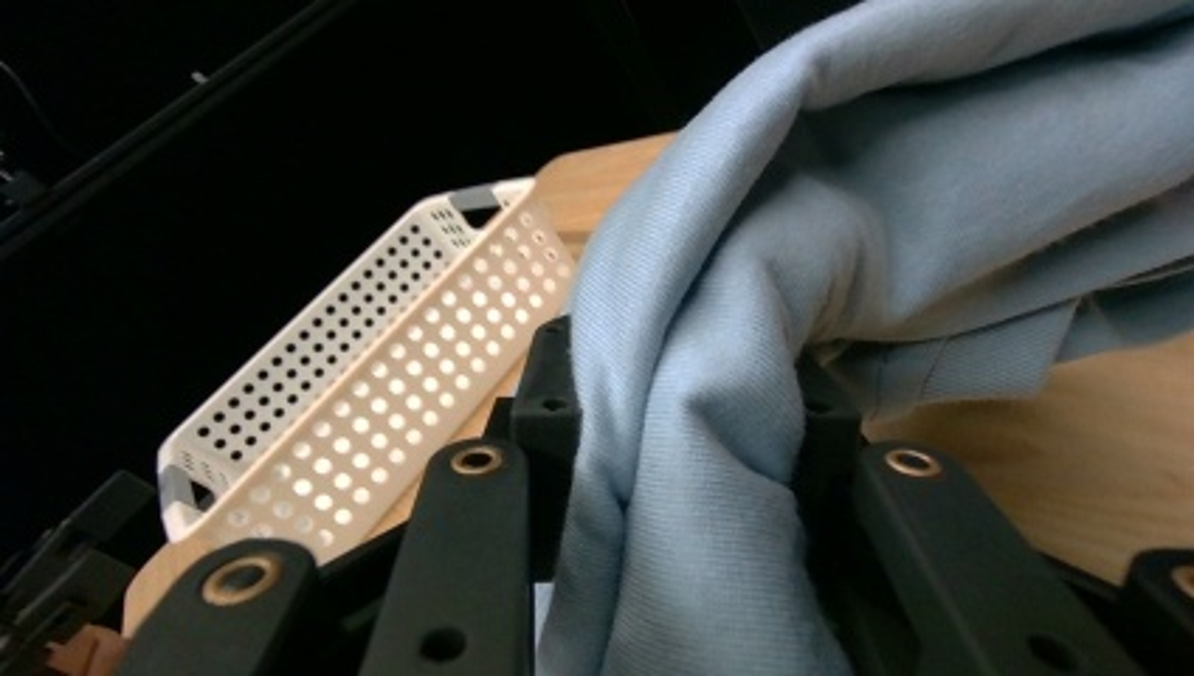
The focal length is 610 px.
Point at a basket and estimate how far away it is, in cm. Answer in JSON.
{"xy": [291, 460], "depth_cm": 33.3}
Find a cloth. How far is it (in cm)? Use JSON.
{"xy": [910, 215], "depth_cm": 9.5}
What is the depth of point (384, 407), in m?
0.363
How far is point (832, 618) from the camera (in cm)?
7.5
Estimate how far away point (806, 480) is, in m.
0.078
